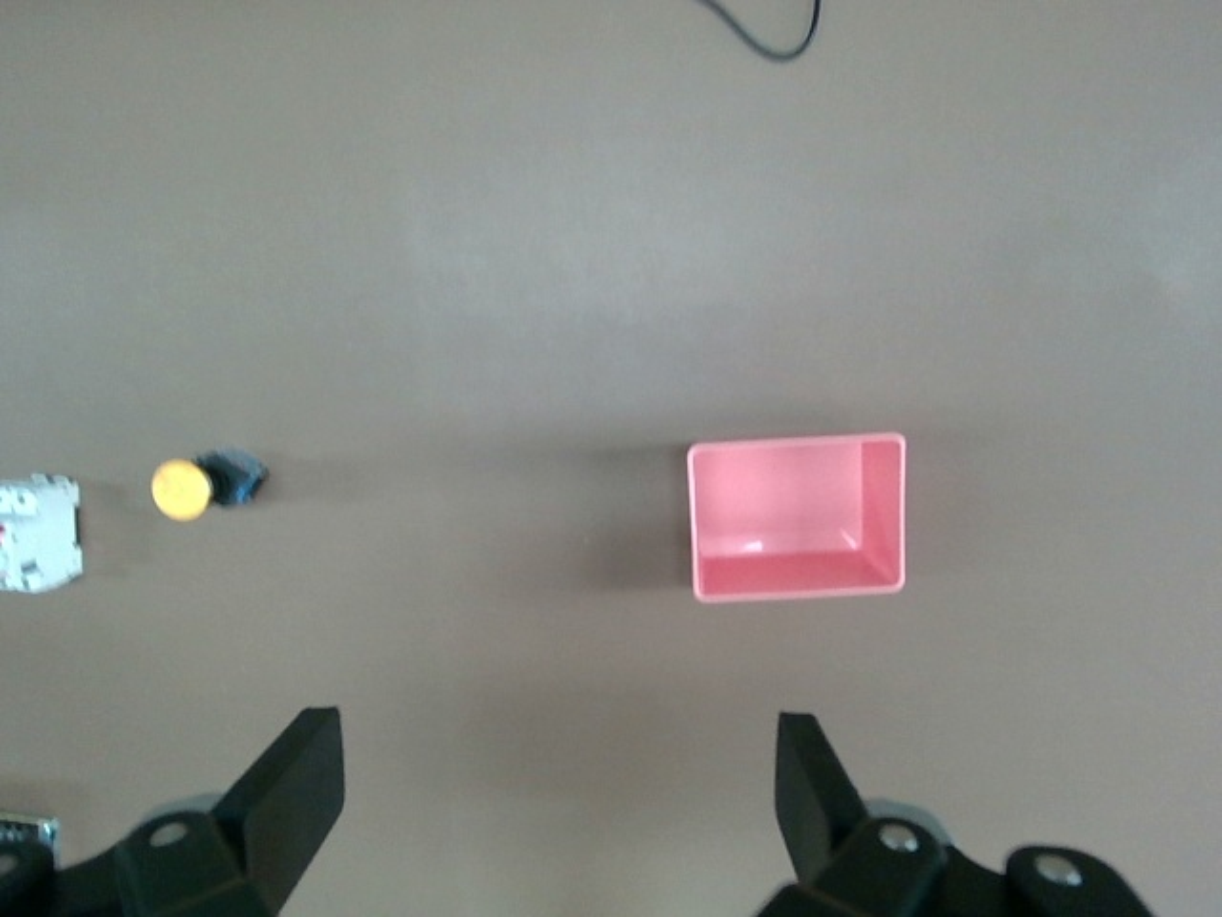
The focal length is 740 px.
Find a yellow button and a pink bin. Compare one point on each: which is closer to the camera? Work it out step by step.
Yellow button: at (180, 482), depth ≈ 48.9 cm
Pink bin: at (795, 516), depth ≈ 56.2 cm
Comparison: 48.9 < 56.2
Answer: yellow button
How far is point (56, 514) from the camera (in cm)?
56.0
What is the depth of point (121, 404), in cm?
56.6
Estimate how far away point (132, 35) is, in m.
0.520
